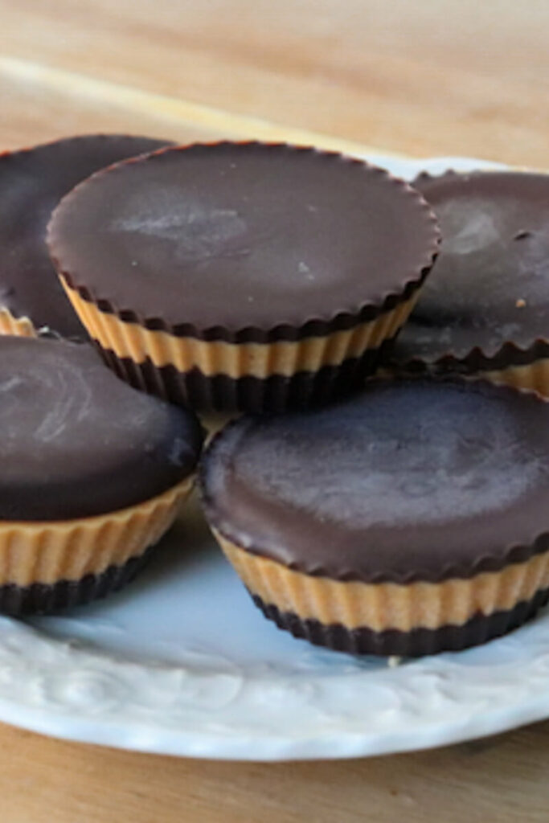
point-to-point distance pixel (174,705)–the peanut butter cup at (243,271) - 8.0 cm
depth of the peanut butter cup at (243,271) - 36.0 cm
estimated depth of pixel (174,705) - 32.7 cm
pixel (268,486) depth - 34.4 cm
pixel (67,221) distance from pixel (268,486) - 6.8 cm
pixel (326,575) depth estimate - 33.0 cm
